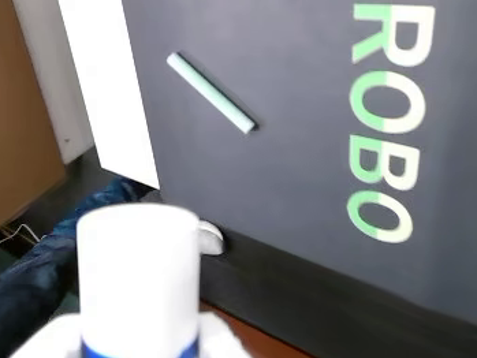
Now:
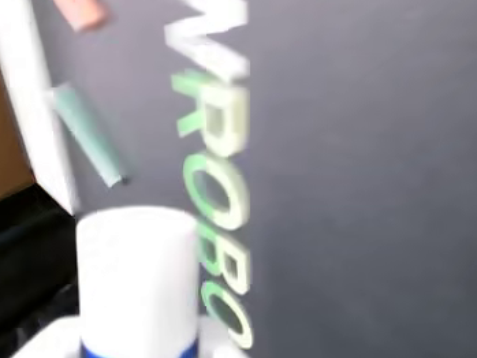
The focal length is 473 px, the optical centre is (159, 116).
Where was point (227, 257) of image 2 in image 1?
[393, 159]
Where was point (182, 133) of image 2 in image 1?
[357, 57]
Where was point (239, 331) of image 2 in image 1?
[394, 226]
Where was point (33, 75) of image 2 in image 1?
[126, 55]
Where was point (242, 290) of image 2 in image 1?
[408, 185]
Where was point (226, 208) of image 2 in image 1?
[402, 113]
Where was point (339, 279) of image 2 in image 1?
out of view
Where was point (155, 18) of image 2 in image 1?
out of view
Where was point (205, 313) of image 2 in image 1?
[348, 227]
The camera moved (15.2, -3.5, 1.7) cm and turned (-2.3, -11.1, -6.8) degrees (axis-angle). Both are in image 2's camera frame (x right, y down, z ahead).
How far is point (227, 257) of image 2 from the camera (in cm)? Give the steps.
Match in image 1: (393, 159)
Lens distortion: small
With the camera's turn undone = (393, 159) rotated by (2.3, 11.1, 6.8) degrees = (512, 181)
Disparity in x = 512 - 227 = 285 px
Pixels from centre = 512 - 159 = 353 px
Depth = (focal length * move right - pixels from centre * move ahead) / disparity = (473 * 15.2 - 353 * 1.7) / 285 = (7189.6 - 600.1) / 285 = 6589.5 / 285 = 23.1 cm
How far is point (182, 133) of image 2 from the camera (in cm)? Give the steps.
Match in image 1: (357, 57)
Lens distortion: small
With the camera's turn undone = (357, 57) rotated by (2.3, 11.1, 6.8) degrees = (485, 62)
Disparity in x = 485 - 182 = 303 px
Pixels from centre = 485 - 159 = 326 px
Depth = (focal length * move right - pixels from centre * move ahead) / disparity = (473 * 15.2 - 326 * 1.7) / 303 = (7189.6 - 554.2) / 303 = 6635.4 / 303 = 21.9 cm
